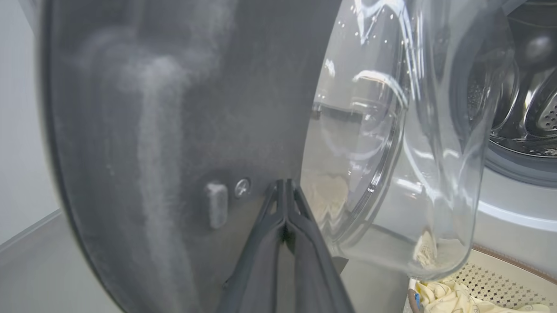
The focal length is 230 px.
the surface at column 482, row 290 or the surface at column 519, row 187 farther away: the surface at column 482, row 290
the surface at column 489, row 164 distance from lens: 38 centimetres
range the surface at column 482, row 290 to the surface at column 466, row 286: 3 centimetres
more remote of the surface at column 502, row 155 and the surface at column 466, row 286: the surface at column 466, row 286
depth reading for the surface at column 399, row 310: 48 centimetres
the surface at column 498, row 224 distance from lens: 41 centimetres
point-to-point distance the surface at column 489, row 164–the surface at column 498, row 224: 12 centimetres
